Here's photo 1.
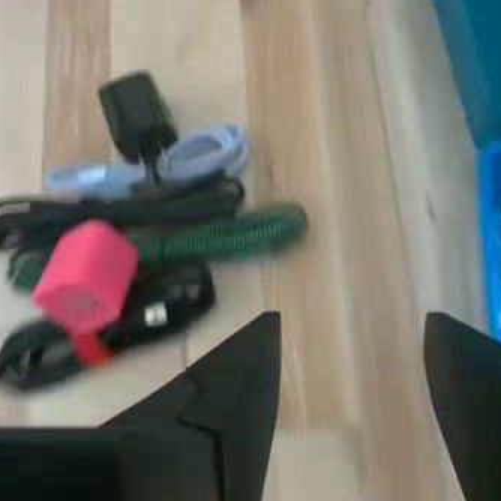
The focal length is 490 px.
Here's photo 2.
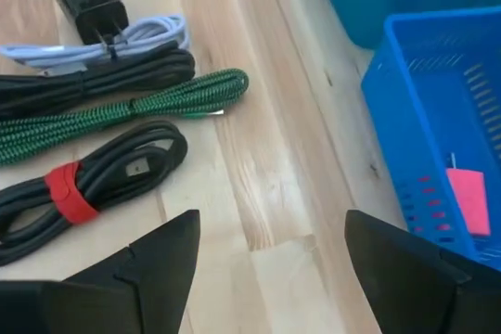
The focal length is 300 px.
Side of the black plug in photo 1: left.
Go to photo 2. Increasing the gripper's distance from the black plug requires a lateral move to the right.
